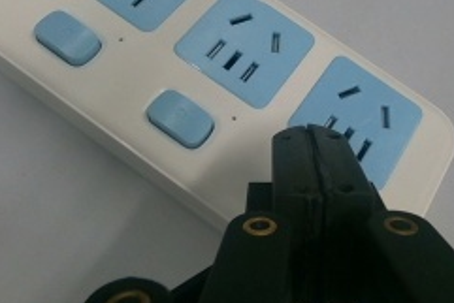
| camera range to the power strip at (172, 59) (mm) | 125 |
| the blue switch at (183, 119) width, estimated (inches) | 0.5 |
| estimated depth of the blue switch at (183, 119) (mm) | 119 |
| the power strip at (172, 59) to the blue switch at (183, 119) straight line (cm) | 2.0 |
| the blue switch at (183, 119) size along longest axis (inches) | 0.7 |
